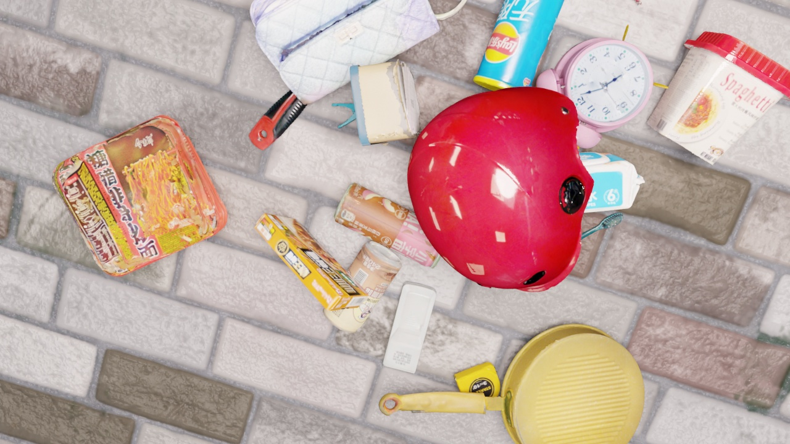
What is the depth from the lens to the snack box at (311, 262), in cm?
71.5
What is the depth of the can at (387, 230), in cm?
74.1
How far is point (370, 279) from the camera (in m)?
0.73
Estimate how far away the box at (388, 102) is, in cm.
65.1
